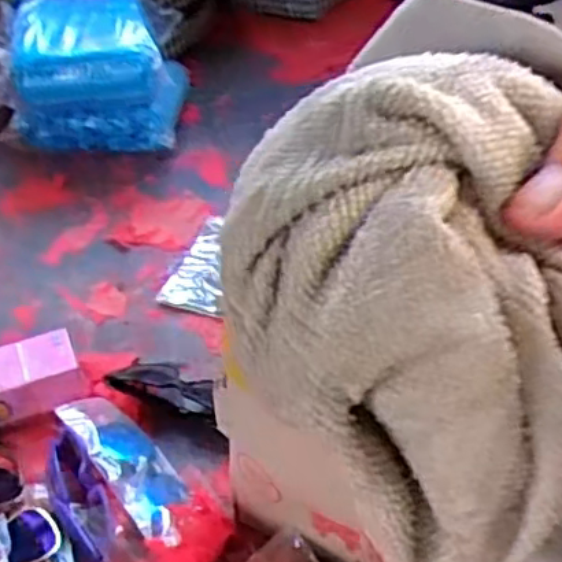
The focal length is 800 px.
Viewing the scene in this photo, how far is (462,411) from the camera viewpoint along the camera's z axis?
0.436 ft

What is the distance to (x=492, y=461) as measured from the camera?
0.446ft

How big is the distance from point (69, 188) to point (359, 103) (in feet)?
3.215

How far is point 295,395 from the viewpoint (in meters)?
0.144

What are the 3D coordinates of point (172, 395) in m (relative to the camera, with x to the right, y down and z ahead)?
(-0.106, 0.111, 0.772)

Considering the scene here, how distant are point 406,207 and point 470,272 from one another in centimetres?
1.6

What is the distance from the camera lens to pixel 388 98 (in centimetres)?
14.8

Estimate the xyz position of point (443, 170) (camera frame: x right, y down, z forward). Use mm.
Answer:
(30, -20, 146)

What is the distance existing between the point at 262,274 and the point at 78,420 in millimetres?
607

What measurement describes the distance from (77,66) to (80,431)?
0.490 m

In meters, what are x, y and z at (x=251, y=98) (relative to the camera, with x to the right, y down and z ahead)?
(-0.044, -0.272, 1.186)

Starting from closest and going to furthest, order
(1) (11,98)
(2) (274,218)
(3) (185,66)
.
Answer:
(2) (274,218), (1) (11,98), (3) (185,66)

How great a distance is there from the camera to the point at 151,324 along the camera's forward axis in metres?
0.879

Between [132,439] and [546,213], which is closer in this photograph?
[546,213]

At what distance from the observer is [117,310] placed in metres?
0.895

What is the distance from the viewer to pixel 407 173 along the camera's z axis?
5.74 inches

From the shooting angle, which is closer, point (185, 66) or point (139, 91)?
point (139, 91)

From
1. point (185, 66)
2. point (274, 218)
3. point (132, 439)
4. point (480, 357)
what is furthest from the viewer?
point (185, 66)

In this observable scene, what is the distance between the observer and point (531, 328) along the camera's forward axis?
0.447 feet

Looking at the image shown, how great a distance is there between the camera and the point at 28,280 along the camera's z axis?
36.49 inches

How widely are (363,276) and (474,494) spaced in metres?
0.043

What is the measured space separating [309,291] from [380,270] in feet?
0.048

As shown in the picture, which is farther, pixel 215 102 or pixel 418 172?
pixel 215 102
